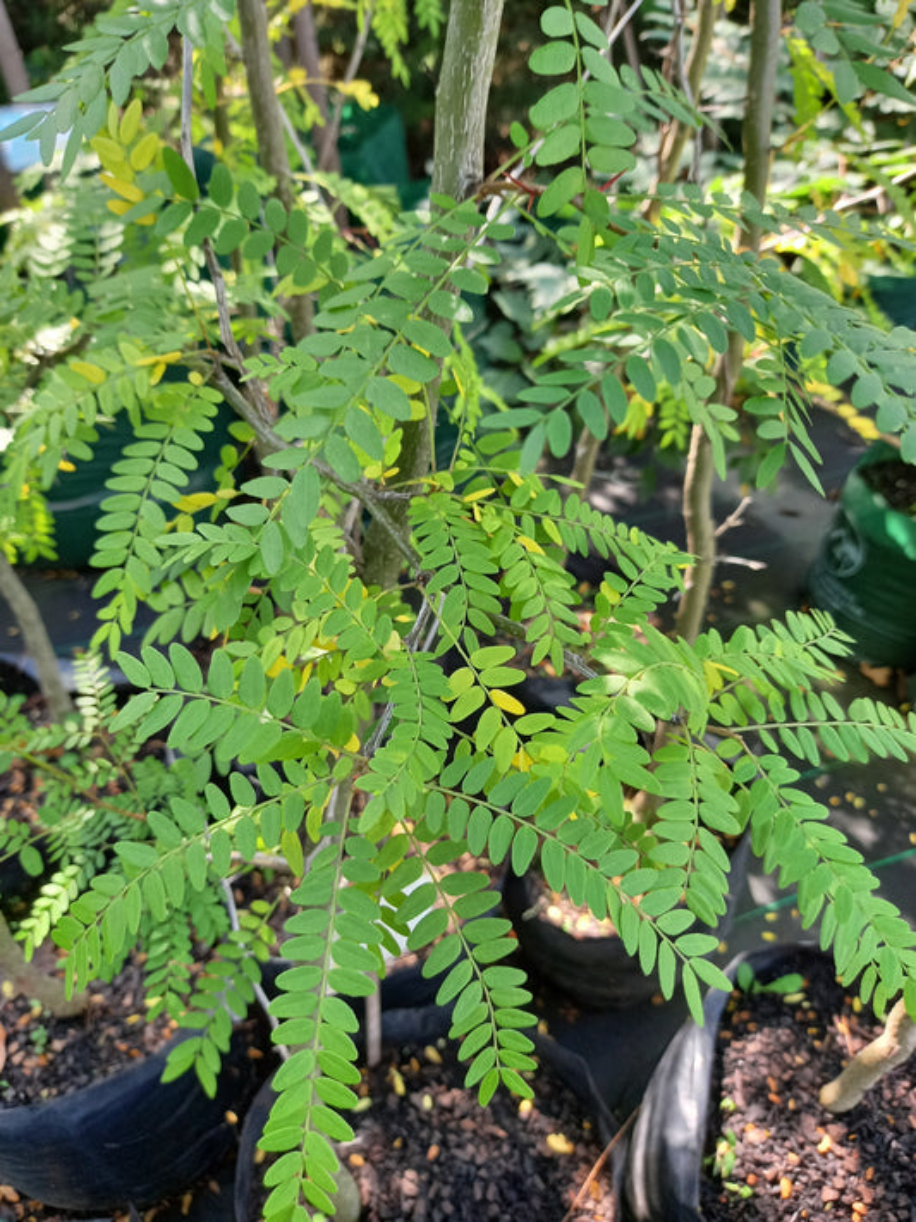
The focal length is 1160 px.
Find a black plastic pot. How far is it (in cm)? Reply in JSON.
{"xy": [593, 953], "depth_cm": 133.0}
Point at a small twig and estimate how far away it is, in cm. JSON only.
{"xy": [256, 985], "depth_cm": 105.8}
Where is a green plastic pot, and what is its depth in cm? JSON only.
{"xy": [93, 490], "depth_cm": 180.5}
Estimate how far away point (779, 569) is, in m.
2.049
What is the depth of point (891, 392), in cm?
73.0
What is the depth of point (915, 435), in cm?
70.0
